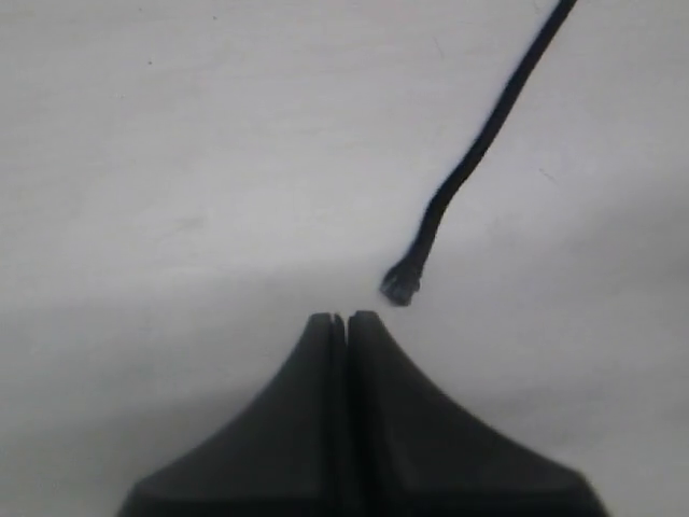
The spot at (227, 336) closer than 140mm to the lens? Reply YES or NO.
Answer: NO
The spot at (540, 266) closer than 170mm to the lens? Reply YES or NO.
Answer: NO
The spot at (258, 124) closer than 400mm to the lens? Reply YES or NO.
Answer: YES
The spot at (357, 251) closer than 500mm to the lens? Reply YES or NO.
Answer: YES
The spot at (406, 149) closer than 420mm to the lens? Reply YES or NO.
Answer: YES
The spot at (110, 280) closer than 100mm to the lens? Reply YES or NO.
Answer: NO
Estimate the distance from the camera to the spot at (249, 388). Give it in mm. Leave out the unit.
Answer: 226
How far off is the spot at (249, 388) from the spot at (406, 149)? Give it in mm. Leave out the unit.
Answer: 126
